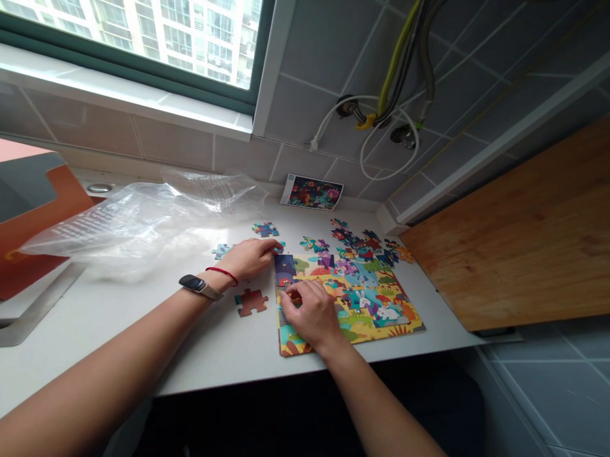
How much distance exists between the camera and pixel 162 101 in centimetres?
41.6

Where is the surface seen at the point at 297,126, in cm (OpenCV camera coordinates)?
(-1.6, -30.3, 42.9)

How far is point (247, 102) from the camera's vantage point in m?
0.476

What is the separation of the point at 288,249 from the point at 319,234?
0.379 feet

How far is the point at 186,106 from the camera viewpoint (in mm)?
432

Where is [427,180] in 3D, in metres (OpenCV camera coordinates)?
(0.368, -0.191, 0.570)

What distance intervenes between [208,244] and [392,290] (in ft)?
1.466

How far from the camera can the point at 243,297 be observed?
365mm

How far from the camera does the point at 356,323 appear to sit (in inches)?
15.24

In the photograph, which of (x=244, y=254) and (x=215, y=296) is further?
(x=244, y=254)

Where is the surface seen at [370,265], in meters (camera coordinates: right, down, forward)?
(0.172, 0.127, 0.518)

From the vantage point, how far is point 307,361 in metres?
0.321

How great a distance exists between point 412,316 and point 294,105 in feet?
2.115

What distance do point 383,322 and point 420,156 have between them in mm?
569

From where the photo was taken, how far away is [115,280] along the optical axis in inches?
12.82

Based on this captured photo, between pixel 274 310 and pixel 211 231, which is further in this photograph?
pixel 211 231

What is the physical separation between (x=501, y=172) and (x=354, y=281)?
499 mm

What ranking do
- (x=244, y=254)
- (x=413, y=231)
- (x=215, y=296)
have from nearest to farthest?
(x=215, y=296) → (x=244, y=254) → (x=413, y=231)

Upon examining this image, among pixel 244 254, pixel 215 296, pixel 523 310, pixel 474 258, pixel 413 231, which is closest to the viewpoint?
pixel 215 296

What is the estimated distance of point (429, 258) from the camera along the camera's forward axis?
0.562 m

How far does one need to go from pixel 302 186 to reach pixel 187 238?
343mm

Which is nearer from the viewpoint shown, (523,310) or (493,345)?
(523,310)

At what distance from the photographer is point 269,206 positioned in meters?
0.585
